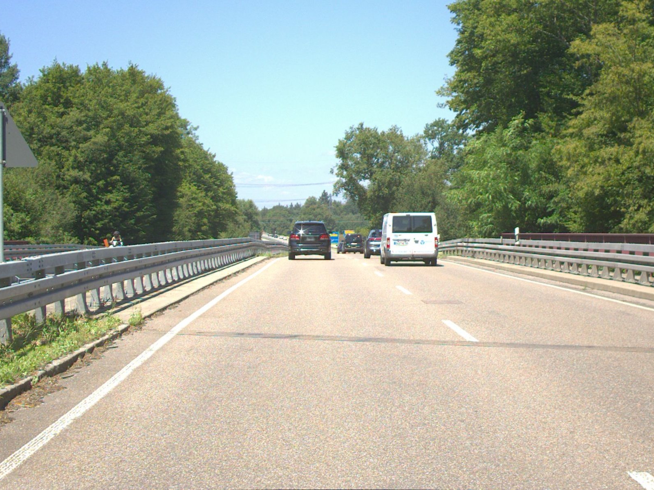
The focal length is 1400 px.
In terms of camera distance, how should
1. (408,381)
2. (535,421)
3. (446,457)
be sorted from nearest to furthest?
(446,457)
(535,421)
(408,381)

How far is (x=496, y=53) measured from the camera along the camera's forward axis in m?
70.2

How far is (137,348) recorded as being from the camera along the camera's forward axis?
50.5 feet

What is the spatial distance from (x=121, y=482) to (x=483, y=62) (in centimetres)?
6401

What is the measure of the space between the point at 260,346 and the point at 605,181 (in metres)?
38.4

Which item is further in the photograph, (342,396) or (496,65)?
(496,65)

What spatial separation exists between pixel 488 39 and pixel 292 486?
59121mm

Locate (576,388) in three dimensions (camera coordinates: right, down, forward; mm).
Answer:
(2074, 1181, 11630)

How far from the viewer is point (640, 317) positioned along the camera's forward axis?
63.7 ft

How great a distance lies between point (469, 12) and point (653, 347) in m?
53.8

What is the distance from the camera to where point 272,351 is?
1476cm

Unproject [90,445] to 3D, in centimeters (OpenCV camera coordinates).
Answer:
(-152, 128, 900)

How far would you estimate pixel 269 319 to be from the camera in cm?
1921

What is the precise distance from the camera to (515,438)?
9181 mm

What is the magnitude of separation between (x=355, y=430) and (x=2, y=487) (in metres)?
2.76

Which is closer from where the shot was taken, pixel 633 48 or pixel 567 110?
pixel 633 48

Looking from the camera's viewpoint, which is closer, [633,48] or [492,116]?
[633,48]

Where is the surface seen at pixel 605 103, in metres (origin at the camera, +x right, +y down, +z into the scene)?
(10.59, -5.34, 53.15)

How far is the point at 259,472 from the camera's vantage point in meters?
8.00

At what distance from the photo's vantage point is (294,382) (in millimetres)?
12165

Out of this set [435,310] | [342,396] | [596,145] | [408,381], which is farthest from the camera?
[596,145]

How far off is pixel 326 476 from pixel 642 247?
2264cm

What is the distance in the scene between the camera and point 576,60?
6240cm
